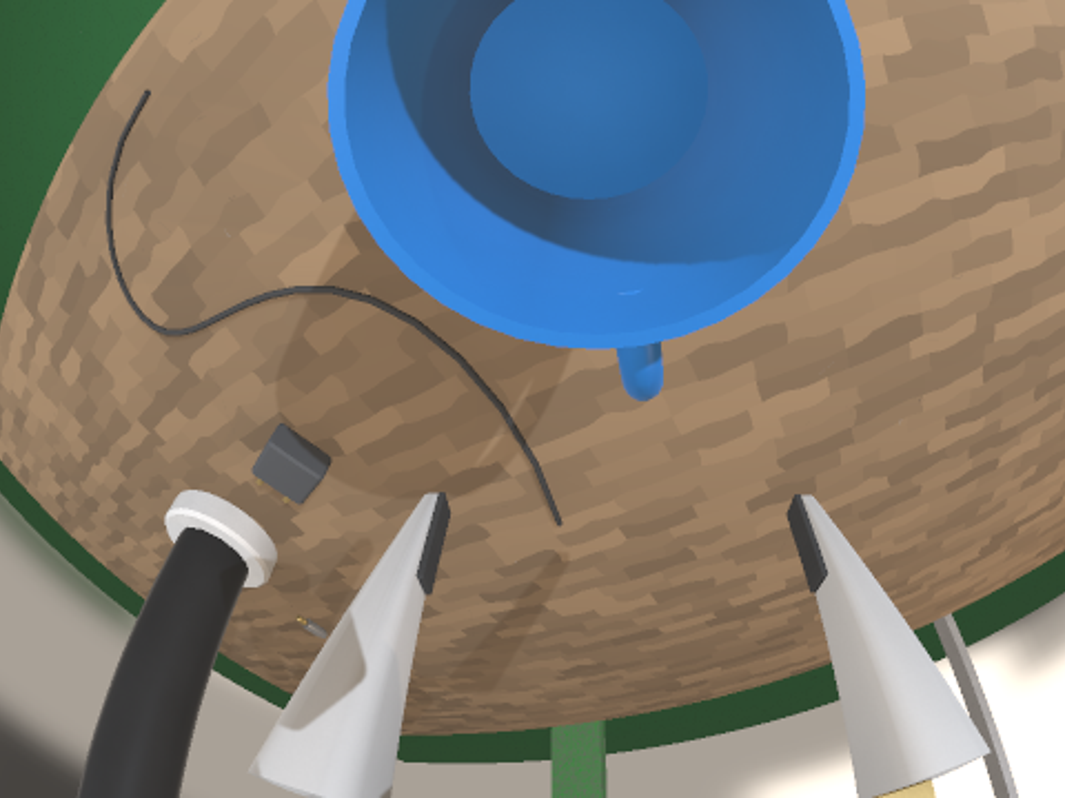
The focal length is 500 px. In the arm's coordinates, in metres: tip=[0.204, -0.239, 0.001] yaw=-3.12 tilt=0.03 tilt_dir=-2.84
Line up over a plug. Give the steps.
Plug: at (291, 464)
Where the gripper would land: (608, 342)
Offset right in the image ≈ -0.157 m
Offset up in the image ≈ -0.056 m
Image right, in the arm's axes = (cos(yaw), sin(yaw)) = (cos(-3.12), sin(-3.12)) = (-1.000, -0.022)
Image up, in the arm's axes = (-sin(yaw), cos(yaw)) = (0.022, -1.000)
Move = offset right × image right + offset up × image up = -0.157 × (-1.000, -0.022) + (-0.056) × (0.022, -1.000) = (0.156, 0.059) m
Target = tip + move = (0.204, -0.239) + (0.156, 0.059) = (0.360, -0.180) m
Distance to move = √(0.156² + 0.059²) = 0.167 m
Lined up already (within 0.02 m)? 0.167 ≥ 0.02, so no
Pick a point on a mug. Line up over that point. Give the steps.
Mug: at (597, 156)
Where the gripper would land: (608, 342)
Offset right in the image ≈ -0.005 m
Offset up in the image ≈ 0.077 m
Image right, in the arm's axes = (cos(yaw), sin(yaw)) = (cos(-3.12), sin(-3.12)) = (-1.000, -0.022)
Image up, in the arm's axes = (-sin(yaw), cos(yaw)) = (0.022, -1.000)
Move = offset right × image right + offset up × image up = -0.005 × (-1.000, -0.022) + 0.077 × (0.022, -1.000) = (0.007, -0.077) m
Target = tip + move = (0.204, -0.239) + (0.007, -0.077) = (0.211, -0.316) m
Distance to move = √(0.007² + (-0.077)²) = 0.077 m
Lined up already (within 0.02 m)? 0.077 ≥ 0.02, so no
